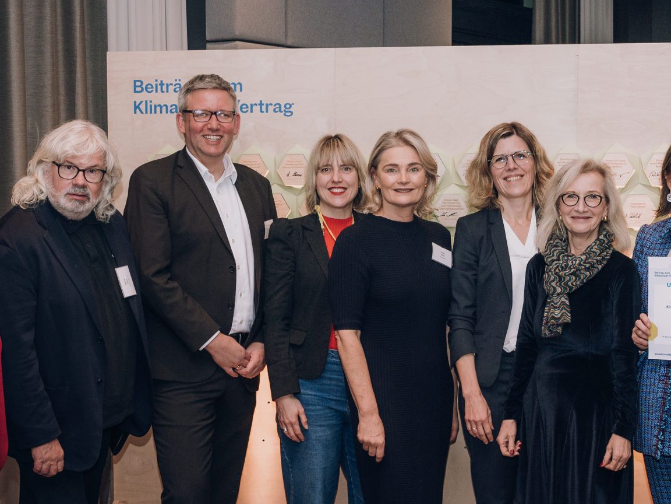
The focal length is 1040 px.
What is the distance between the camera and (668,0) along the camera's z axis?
7.72m

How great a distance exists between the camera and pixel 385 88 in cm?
371

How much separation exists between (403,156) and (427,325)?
514 millimetres

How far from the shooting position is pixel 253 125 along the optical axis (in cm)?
386

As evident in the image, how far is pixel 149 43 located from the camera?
5.26m

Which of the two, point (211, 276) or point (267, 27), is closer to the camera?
point (211, 276)

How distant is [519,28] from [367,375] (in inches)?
205

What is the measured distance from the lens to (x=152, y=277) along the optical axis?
332cm

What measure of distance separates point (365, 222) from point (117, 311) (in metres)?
0.79

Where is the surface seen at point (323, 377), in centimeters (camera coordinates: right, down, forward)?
(-4, 40, 335)

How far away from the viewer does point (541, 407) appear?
2948mm

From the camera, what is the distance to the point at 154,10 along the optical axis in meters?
5.28

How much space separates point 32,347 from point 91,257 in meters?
0.33

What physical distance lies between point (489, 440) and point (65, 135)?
1.50m

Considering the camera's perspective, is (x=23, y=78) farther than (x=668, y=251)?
Yes

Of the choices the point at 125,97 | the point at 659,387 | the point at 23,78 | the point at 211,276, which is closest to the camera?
the point at 659,387

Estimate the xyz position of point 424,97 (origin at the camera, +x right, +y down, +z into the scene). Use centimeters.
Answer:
(31, -53, 367)

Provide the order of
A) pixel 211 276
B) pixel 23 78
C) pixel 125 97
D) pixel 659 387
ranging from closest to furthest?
pixel 659 387, pixel 211 276, pixel 125 97, pixel 23 78

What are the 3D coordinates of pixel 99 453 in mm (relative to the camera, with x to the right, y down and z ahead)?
(-703, 608, 3222)

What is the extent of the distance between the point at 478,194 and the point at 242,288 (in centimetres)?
81

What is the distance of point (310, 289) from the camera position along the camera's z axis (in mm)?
3355

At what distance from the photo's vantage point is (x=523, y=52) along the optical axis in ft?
11.7

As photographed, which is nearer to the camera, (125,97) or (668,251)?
(668,251)
